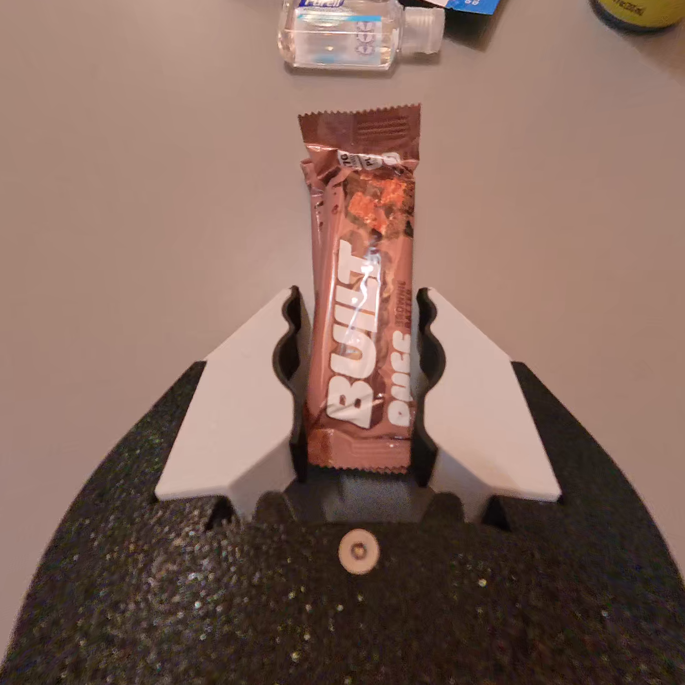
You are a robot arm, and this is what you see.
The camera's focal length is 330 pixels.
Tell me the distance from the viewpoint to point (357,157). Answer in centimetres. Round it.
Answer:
~13 cm
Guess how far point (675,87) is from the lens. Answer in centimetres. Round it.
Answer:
~16 cm
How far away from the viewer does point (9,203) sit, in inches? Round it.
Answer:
~7 in
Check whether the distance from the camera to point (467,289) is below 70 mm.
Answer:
No
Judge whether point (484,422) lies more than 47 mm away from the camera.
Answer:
Yes
